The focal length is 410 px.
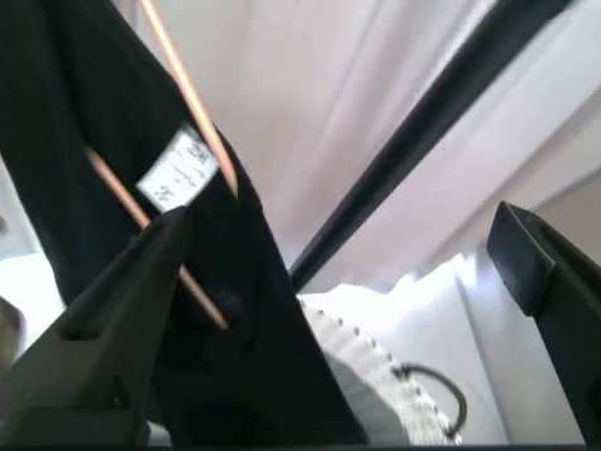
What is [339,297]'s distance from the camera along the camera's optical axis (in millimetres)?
1237

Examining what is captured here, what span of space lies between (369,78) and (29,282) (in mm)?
937

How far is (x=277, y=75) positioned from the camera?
2.011 ft

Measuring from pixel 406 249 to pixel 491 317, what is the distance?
485 mm

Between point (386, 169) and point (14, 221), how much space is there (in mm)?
993

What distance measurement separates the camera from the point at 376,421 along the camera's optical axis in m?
0.89

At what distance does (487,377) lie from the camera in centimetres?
129.8

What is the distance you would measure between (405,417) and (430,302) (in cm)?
61.2

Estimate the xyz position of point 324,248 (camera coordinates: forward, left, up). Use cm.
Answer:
(31.0, -1.9, -1.8)

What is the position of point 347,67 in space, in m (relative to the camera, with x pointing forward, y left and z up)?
(0.617, -0.072, 0.241)

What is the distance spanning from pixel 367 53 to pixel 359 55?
0.45 inches

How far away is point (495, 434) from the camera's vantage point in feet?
4.00

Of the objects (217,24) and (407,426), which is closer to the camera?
(217,24)

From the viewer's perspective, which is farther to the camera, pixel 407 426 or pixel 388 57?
pixel 407 426

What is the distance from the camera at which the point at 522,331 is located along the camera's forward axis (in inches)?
47.54

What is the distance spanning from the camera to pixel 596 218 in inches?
40.84

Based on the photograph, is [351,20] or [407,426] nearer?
[351,20]

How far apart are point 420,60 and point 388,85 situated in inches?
2.44

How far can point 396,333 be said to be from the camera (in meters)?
1.28

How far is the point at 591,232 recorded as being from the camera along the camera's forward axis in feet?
3.44

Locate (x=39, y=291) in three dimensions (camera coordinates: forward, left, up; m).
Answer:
(1.009, 0.643, -0.162)
